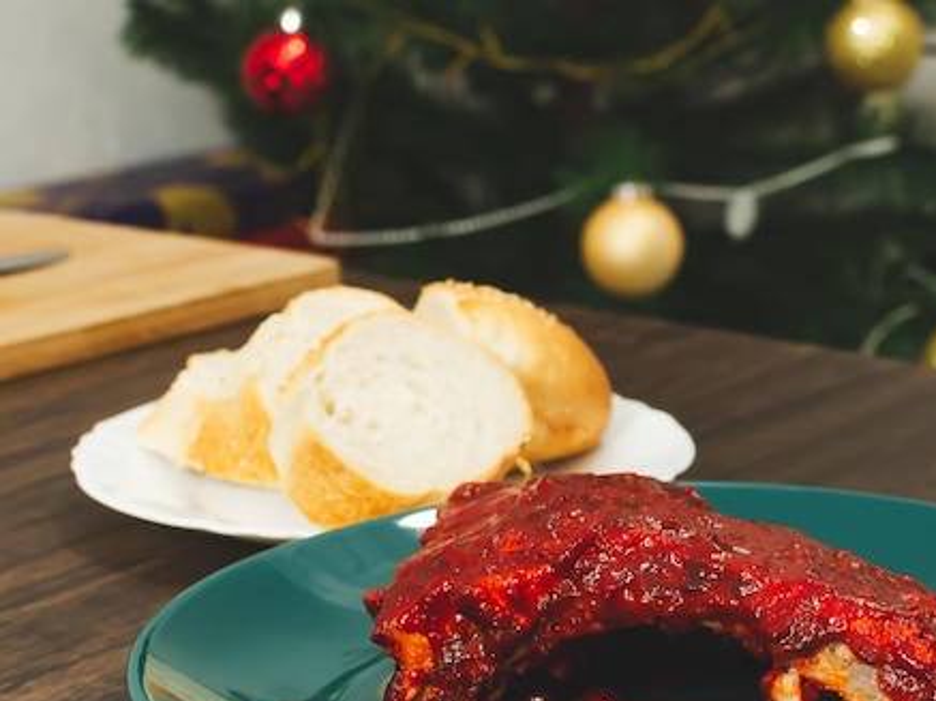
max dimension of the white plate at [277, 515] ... 7.7 in
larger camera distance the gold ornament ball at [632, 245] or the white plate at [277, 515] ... the gold ornament ball
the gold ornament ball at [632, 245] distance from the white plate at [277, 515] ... 31.7 in
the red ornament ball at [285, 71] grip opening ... 2.1 in
